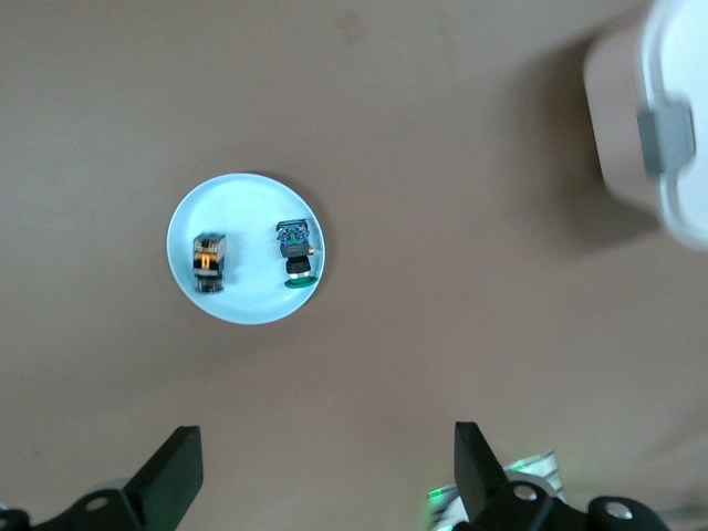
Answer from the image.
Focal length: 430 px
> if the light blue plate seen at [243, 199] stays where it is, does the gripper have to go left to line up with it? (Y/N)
Y
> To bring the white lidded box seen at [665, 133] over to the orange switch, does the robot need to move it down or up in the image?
down
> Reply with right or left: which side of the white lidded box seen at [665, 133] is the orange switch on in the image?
left
